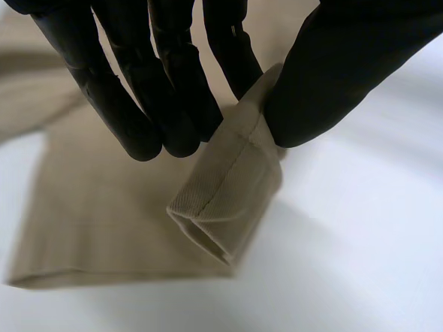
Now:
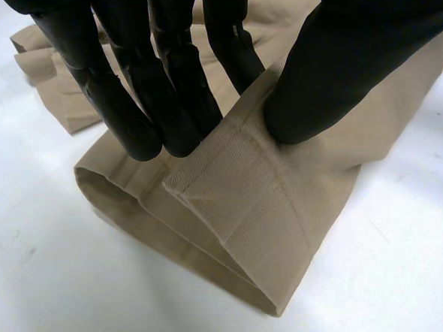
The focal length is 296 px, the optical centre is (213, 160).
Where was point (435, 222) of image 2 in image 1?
[387, 180]
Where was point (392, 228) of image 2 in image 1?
[349, 188]
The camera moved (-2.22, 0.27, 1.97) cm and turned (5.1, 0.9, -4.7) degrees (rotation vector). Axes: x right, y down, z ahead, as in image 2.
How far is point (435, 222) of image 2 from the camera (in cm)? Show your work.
In image 1: (387, 180)
Lens distortion: small
Without the rotation = (387, 180) rotated by (-5.1, -0.9, 4.7) degrees = (380, 220)
Disparity in x = 380 − 435 = -55 px
Pixels from centre = 380 − 213 = 167 px
Depth = (focal length × move right − pixels from centre × move ahead) ÷ disparity = (296 × (-2.22) − 167 × 1.97) ÷ (-55) = (-657.12 − 328.99) ÷ (-55) = -986.11 ÷ (-55) = 17.9 cm
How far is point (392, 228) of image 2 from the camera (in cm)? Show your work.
In image 1: (349, 188)
Lens distortion: small
Without the rotation = (349, 188) rotated by (-5.1, -0.9, 4.7) degrees = (341, 226)
Disparity in x = 341 − 392 = -51 px
Pixels from centre = 341 − 213 = 128 px
Depth = (focal length × move right − pixels from centre × move ahead) ÷ disparity = (296 × (-2.22) − 128 × 1.97) ÷ (-51) = (-657.12 − 252.16) ÷ (-51) = -909.28 ÷ (-51) = 17.8 cm
